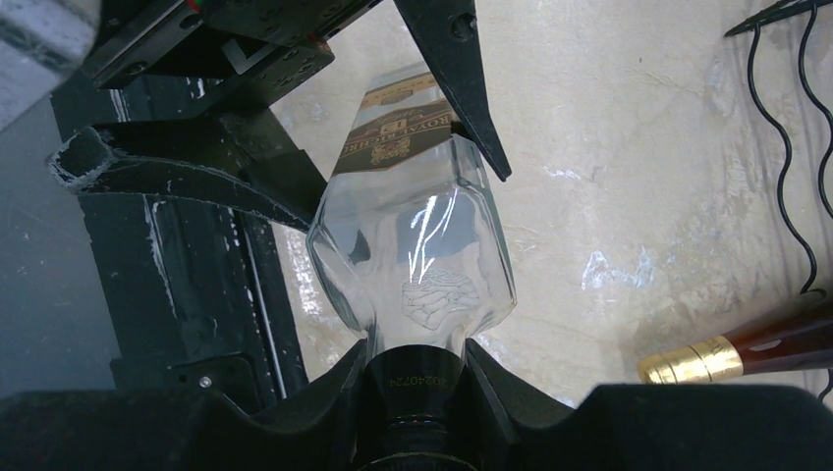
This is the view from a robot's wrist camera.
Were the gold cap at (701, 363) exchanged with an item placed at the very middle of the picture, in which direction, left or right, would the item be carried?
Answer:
right
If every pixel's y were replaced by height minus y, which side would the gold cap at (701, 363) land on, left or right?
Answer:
right
